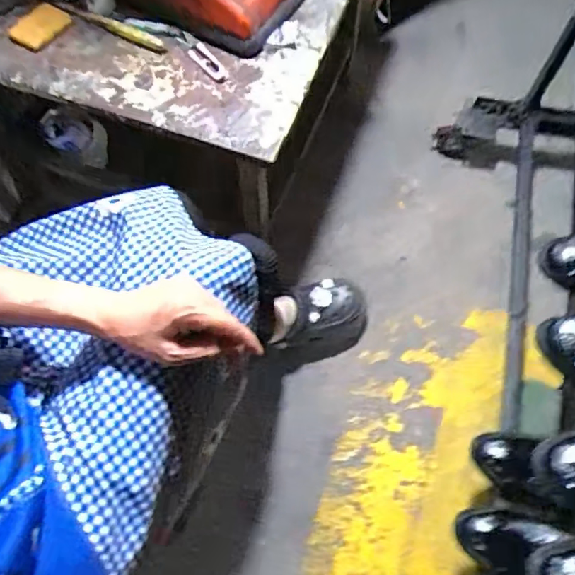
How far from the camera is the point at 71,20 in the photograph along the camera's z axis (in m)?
0.71

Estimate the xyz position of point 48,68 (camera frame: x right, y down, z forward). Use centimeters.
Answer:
(-30.8, -28.3, 68.7)

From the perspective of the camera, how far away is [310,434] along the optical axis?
88.7 centimetres

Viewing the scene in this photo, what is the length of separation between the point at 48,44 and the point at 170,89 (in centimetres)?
18.0

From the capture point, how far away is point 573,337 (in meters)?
0.55

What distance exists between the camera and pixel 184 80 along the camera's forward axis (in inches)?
26.94

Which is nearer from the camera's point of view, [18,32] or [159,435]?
[159,435]

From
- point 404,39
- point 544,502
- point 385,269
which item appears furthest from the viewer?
point 404,39

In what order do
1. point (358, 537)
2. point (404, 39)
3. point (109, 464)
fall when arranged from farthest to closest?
point (404, 39), point (358, 537), point (109, 464)

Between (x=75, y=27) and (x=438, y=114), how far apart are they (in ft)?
2.78

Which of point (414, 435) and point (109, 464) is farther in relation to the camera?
point (414, 435)

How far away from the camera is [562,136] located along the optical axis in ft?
3.22

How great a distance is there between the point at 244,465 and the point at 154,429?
46.9cm

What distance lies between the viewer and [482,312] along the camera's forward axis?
963mm

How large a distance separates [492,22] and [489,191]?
396 millimetres

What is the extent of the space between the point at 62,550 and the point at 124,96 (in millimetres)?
511

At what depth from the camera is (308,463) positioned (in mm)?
875

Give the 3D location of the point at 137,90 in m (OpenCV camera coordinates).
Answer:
(-0.189, -0.248, 0.670)

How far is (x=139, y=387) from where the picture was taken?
17.57 inches

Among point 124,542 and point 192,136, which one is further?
point 192,136

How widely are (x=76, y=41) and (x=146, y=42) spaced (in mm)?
93

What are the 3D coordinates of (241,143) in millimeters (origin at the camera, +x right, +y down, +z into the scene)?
(-55, -173, 641)

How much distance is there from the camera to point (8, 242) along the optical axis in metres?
0.55
